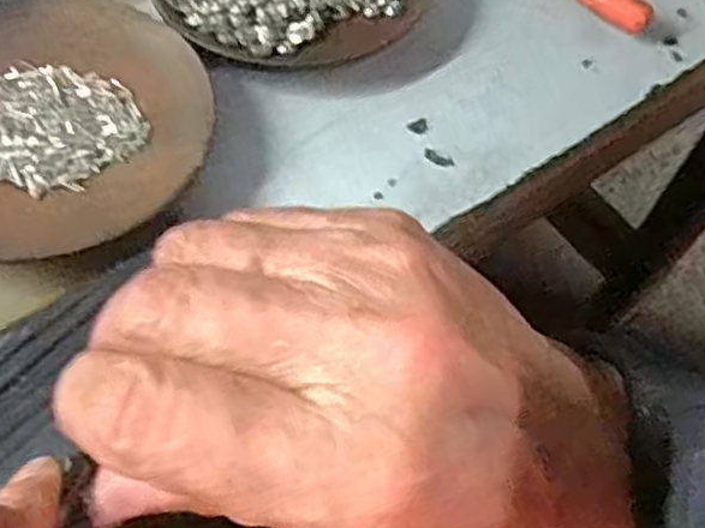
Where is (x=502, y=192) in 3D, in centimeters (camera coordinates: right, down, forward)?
(5.4, -2.6, 29.0)

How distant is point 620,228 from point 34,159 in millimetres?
642

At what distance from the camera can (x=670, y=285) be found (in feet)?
3.385

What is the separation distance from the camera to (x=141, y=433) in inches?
4.94

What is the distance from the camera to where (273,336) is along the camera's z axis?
5.29 inches

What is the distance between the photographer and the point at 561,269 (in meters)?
0.778

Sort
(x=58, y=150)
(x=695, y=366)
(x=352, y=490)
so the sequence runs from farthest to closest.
(x=695, y=366)
(x=58, y=150)
(x=352, y=490)

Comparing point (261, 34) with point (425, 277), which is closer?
point (425, 277)

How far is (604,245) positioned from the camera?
0.806 meters

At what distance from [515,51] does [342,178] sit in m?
0.096

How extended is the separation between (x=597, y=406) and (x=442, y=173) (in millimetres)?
133

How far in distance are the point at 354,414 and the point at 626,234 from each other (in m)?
0.721

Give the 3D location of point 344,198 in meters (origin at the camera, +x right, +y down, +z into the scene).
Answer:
(-0.003, -0.023, 0.284)

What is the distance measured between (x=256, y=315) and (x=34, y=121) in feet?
0.594

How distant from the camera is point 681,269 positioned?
1040 mm

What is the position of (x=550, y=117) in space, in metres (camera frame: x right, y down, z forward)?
(0.075, -0.056, 0.305)

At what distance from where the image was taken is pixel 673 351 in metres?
1.021

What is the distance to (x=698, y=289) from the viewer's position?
103.1 centimetres

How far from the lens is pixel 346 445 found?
123 mm

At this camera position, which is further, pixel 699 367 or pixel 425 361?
pixel 699 367

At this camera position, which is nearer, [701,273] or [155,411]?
[155,411]

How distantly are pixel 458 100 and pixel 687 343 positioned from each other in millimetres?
824

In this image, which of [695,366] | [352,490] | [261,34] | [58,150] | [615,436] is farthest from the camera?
[695,366]
